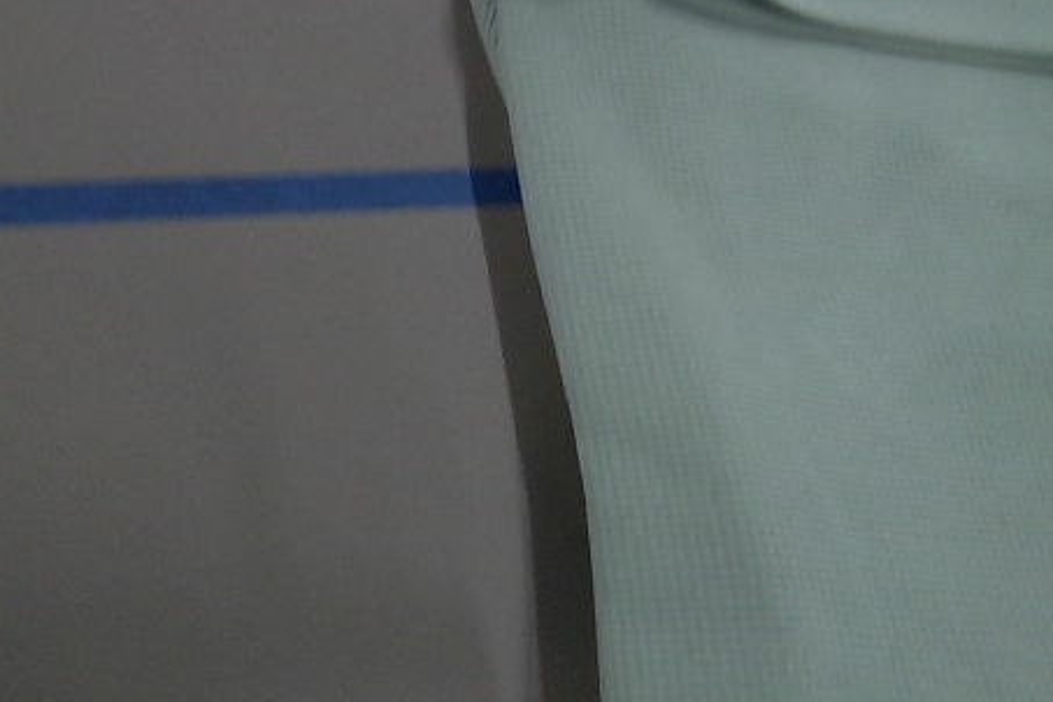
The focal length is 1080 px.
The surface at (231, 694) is 0.00 m above the work surface.
